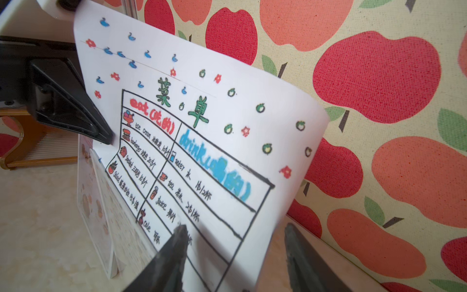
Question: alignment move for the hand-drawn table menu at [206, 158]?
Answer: Left by 2.2 cm, up by 2.3 cm

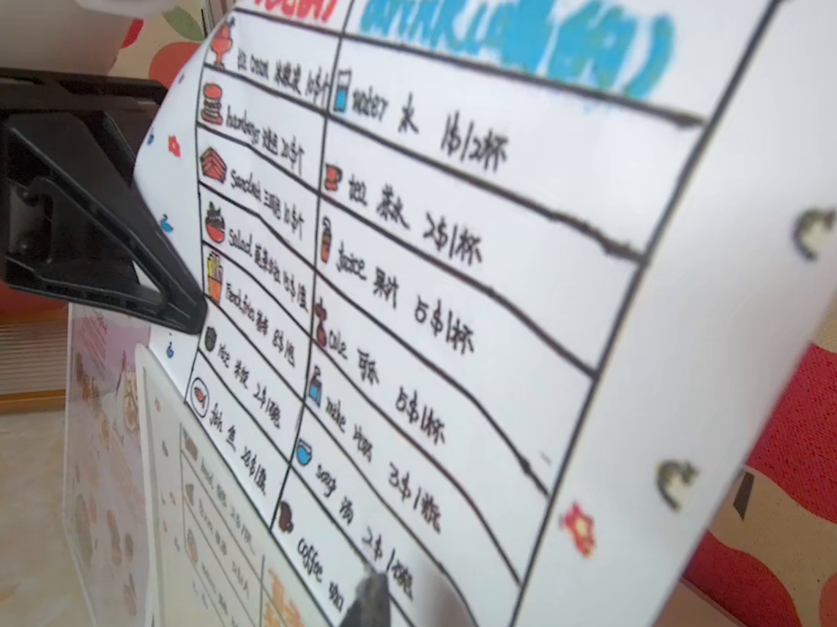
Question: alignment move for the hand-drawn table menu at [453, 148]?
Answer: Left by 0.4 cm, up by 7.5 cm

